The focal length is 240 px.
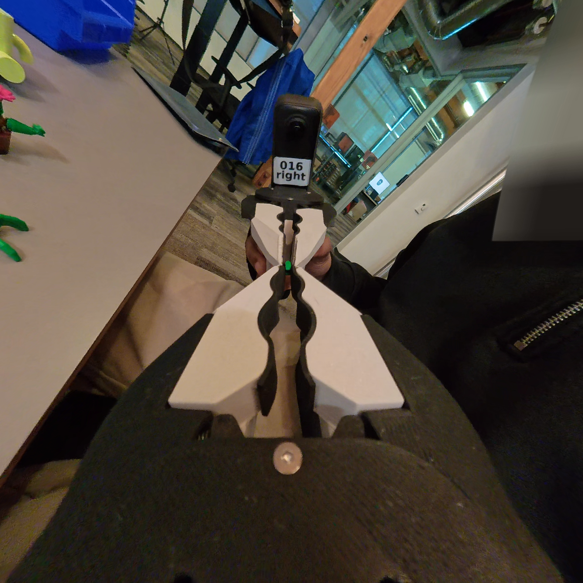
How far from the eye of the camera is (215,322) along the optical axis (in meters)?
0.091

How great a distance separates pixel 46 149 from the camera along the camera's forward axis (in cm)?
18.6

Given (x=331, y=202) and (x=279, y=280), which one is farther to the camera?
(x=331, y=202)

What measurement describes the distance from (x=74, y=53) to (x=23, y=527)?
0.496 metres

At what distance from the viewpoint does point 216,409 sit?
0.063 metres

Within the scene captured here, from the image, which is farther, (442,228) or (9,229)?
(442,228)

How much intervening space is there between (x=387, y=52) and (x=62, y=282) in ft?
21.217

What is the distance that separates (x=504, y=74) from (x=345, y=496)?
12.796 feet

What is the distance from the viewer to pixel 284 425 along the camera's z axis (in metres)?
0.225

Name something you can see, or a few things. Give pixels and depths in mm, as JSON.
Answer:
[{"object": "blue bin", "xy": [72, 22], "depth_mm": 273}, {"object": "small potted lego plant", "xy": [18, 127], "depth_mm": 156}, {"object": "lime-green pot", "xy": [9, 56], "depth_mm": 189}]

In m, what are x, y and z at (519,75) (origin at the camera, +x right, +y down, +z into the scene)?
(2.072, -1.964, 2.227)

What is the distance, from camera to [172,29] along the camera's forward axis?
13.785 feet

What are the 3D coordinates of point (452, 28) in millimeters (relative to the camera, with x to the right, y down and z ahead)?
(1776, -2899, 2701)

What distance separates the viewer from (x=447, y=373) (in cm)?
20.0

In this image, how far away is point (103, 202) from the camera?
191mm

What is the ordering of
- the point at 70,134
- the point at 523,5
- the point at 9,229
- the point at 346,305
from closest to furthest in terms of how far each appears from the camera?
1. the point at 346,305
2. the point at 9,229
3. the point at 70,134
4. the point at 523,5

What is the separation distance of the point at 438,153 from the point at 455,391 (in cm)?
318.0

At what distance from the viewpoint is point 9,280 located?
0.119 m
